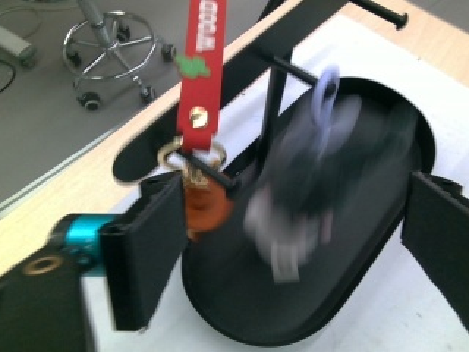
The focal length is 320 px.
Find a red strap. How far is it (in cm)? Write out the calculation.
Position in the image: (200, 94)
Endpoints: (183, 74), (221, 77)
Size in pixels = sqrt((221 - 183)^2 + (77 - 74)^2) = 38 px
Real size ≈ 1.5 cm
Depth = focal length * real size / size in pixels = 320 * 1.5 / 38 = 12.6 cm
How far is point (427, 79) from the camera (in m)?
0.399
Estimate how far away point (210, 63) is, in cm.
13.3
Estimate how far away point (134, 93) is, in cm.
118.0
